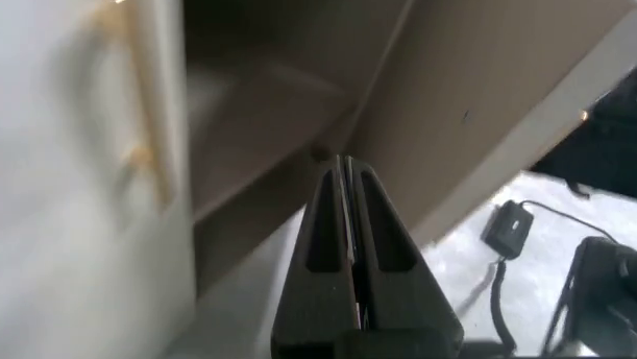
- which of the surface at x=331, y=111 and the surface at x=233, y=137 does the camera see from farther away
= surface at x=331, y=111
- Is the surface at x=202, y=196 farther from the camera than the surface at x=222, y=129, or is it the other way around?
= surface at x=222, y=129
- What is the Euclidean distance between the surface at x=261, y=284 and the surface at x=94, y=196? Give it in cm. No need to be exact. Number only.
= 57
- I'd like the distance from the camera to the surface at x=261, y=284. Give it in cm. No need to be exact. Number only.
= 76
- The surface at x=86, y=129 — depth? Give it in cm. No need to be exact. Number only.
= 20
